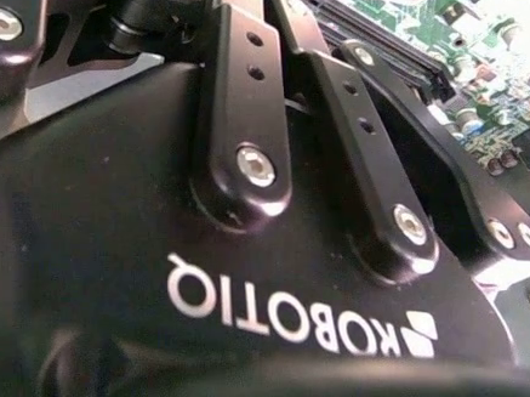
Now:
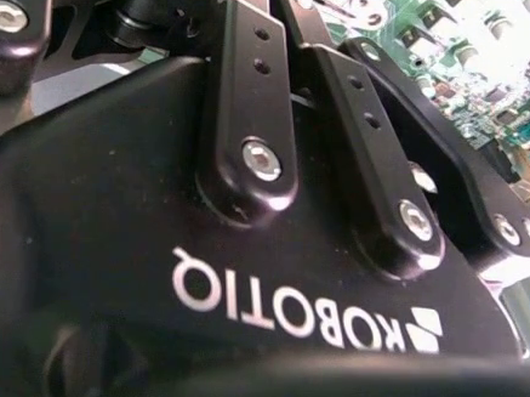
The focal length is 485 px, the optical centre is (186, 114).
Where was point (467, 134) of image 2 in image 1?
[505, 120]
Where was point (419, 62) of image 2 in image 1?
[459, 41]
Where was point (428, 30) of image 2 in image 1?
[473, 6]
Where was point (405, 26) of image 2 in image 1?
[448, 1]
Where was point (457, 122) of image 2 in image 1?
[495, 107]
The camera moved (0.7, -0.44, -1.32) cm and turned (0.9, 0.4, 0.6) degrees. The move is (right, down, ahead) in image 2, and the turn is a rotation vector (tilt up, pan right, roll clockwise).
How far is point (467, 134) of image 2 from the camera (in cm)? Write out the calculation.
Match in image 1: (505, 120)
Lens distortion: too large to triangulate
Depth ~ 22.1 cm
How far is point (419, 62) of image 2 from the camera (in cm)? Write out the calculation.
Match in image 1: (459, 41)
Lens distortion: small
With the camera's turn undone = (459, 41) rotated by (-0.9, -0.4, -0.6) degrees = (453, 46)
Parallax in x = 453 - 419 = 34 px
Pixels from centre = 453 - 186 = 267 px
Depth = (focal length * move right - pixels from centre * move ahead) / parallax = (485 * 0.7 - 267 * (-1.32)) / 34 = (339.5 - (-352.44)) / 34 = 691.94 / 34 = 20.4 cm
